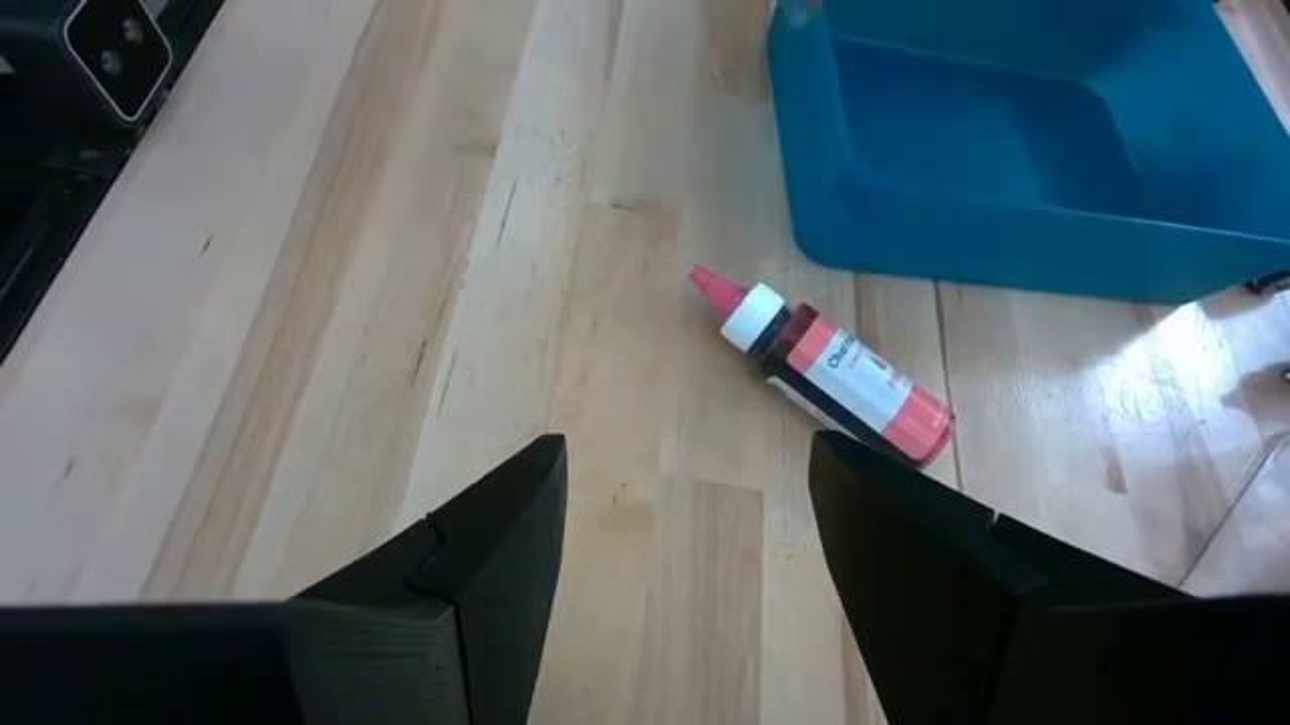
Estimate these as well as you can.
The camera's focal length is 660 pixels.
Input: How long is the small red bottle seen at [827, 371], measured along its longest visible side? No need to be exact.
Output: Roughly 12 cm.
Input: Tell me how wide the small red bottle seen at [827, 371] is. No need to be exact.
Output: Roughly 3 cm.
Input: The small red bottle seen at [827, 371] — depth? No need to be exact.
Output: Roughly 25 cm.
